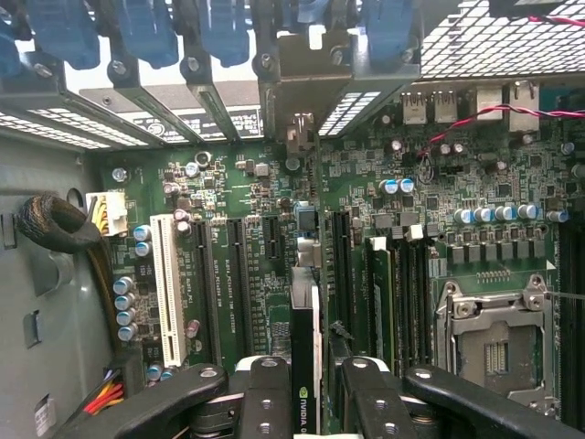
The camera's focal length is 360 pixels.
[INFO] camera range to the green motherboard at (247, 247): 21.4 cm
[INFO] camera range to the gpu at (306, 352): 13.3 cm
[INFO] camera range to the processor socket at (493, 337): 22.4 cm
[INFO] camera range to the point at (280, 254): 21.1 cm
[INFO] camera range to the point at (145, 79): 10.1 cm
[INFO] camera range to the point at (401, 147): 21.2 cm
